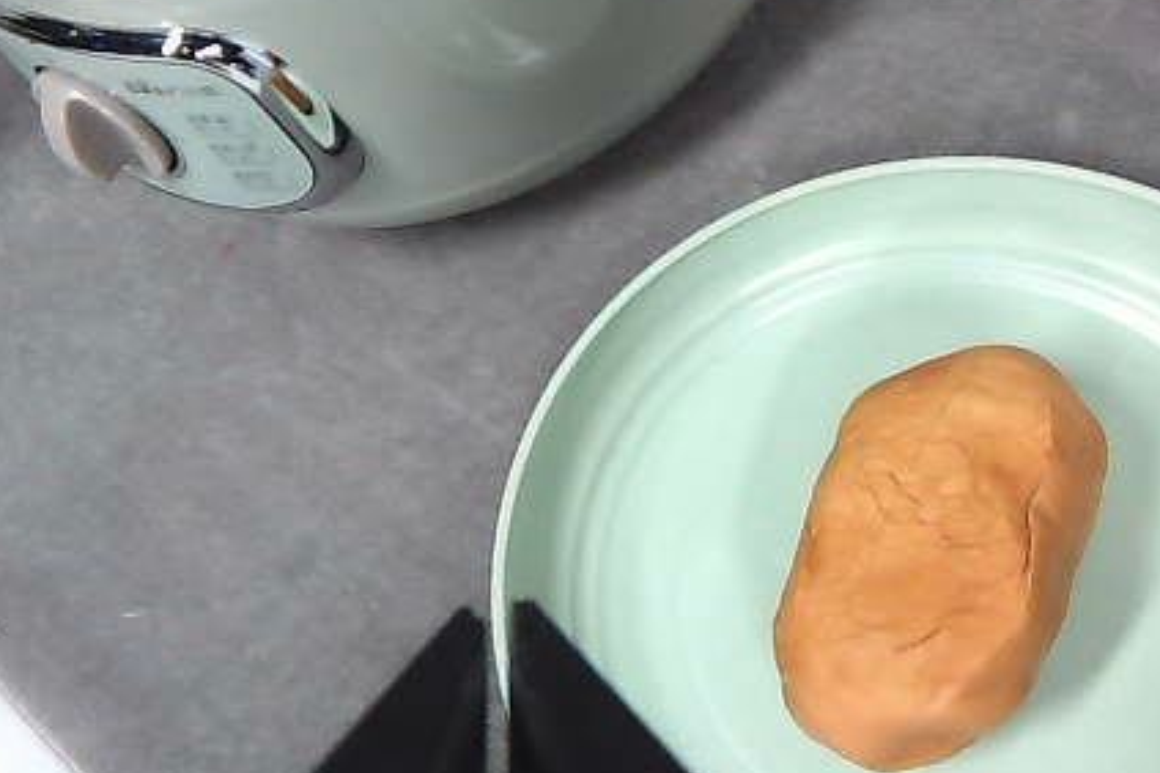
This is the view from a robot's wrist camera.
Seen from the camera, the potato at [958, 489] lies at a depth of 23.8 cm.
